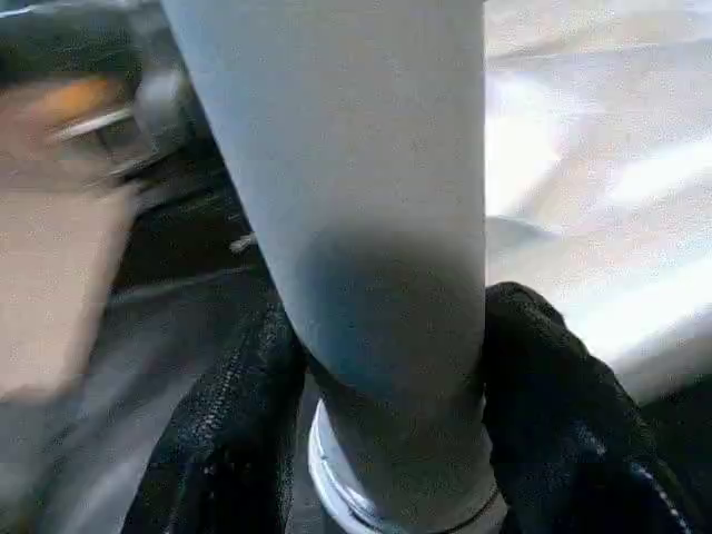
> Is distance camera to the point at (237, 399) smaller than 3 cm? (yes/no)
no
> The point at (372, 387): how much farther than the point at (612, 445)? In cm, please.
2.4 cm
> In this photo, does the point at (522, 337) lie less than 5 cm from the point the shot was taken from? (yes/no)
no
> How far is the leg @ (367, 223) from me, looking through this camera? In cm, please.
6.3 cm
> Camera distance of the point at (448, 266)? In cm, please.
7.0 cm
